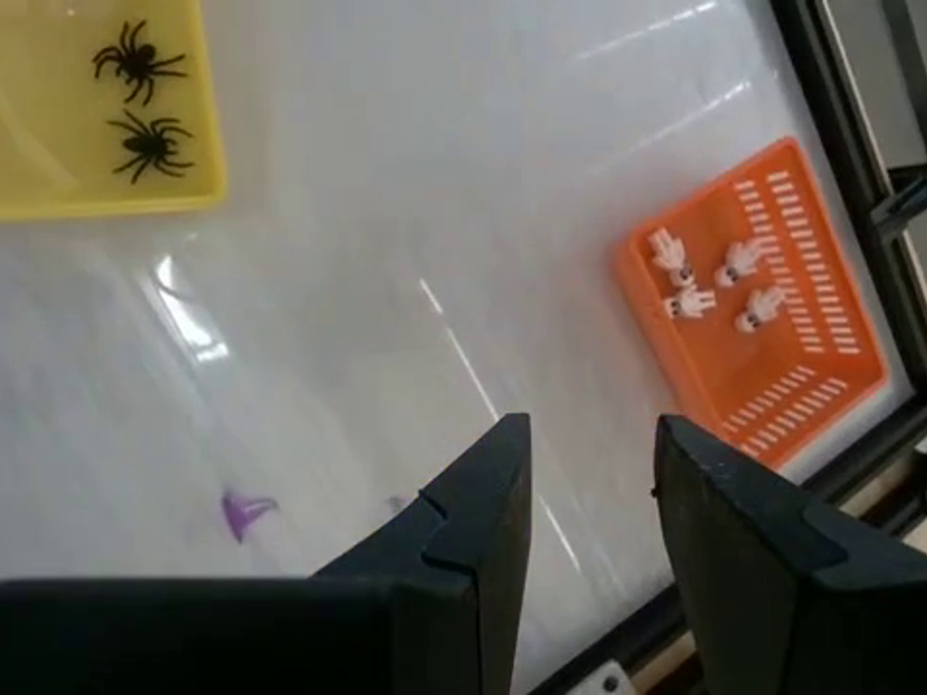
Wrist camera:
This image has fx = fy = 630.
- would moving the orange basket at (769, 383) left put more distance between it and the gripper?
- No
- Assuming the fingertips can cover 20cm in a straight line, is the yellow basket at (43, 60) too far for them to reach?
- Yes
- Hey, how would you shift the black toy spider at (138, 64) so it ends up where the orange basket at (769, 383) is? Use the camera's left/right, up/down and forward/back. Answer in cm.
- Right 31.3cm; down 14.3cm; forward 12.7cm
